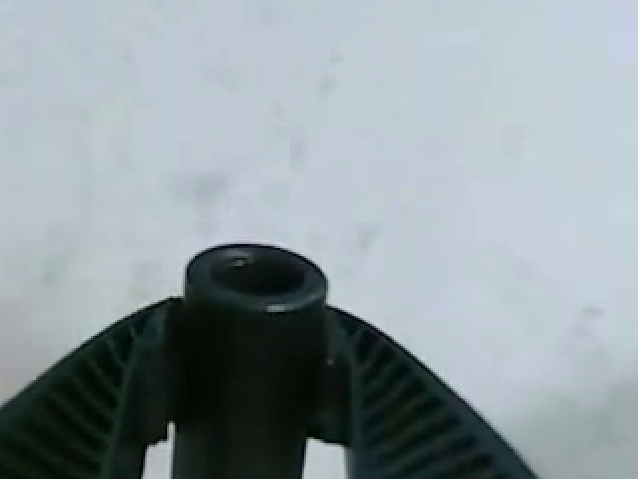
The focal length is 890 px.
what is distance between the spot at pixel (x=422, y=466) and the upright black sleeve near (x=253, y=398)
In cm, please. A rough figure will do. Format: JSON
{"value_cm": 3}
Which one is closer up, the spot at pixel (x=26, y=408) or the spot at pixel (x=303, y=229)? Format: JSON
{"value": "spot at pixel (x=26, y=408)"}
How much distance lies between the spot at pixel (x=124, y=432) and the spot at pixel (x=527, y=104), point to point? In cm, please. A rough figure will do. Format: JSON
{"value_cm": 21}
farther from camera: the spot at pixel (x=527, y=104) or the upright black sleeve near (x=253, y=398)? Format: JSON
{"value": "spot at pixel (x=527, y=104)"}
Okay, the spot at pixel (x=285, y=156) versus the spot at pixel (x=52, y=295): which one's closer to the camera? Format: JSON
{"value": "spot at pixel (x=52, y=295)"}
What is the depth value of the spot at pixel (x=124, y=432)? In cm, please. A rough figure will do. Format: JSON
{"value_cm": 10}
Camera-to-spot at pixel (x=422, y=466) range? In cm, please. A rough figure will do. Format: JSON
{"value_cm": 10}
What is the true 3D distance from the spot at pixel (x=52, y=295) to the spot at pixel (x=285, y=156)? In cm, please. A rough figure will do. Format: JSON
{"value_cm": 7}
